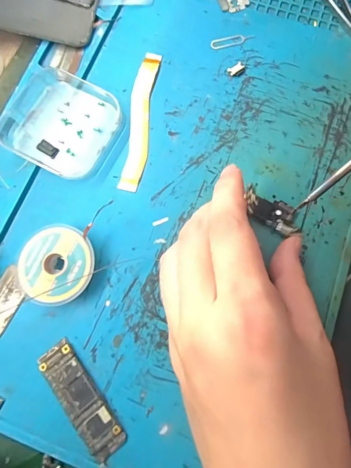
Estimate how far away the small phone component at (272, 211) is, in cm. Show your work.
Edge pixels: (245, 198), (300, 230)
Real size ≈ 4.0 cm
Size in pixels = √((300 - 245)² + (230 - 198)²) = 64 px
Focal length ≈ 330 px
Distance = focal length × real size / size in pixels = 330 × 4.0 / 64 = 20.6 cm
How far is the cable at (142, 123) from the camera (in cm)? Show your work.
Edge pixels: (150, 53), (129, 192)
Real size ≈ 9.7 cm
Size in pixels = √((150 - 129)² + (192 - 53)²) = 141 px
Distance = focal length × real size / size in pixels = 330 × 9.7 / 141 = 22.7 cm
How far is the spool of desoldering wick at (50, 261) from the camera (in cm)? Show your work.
Edge pixels: (56, 225), (56, 306)
Real size ≈ 4.8 cm
Size in pixels = 306 - 225 = 81 px
Distance = focal length × real size / size in pixels = 330 × 4.8 / 81 = 19.6 cm
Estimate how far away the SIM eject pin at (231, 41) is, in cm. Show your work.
Edge pixels: (210, 45), (253, 36)
Real size ≈ 3.2 cm
Size in pixels = √((253 - 210)² + (45 - 36)²) = 44 px
Distance = focal length × real size / size in pixels = 330 × 3.2 / 44 = 24.0 cm
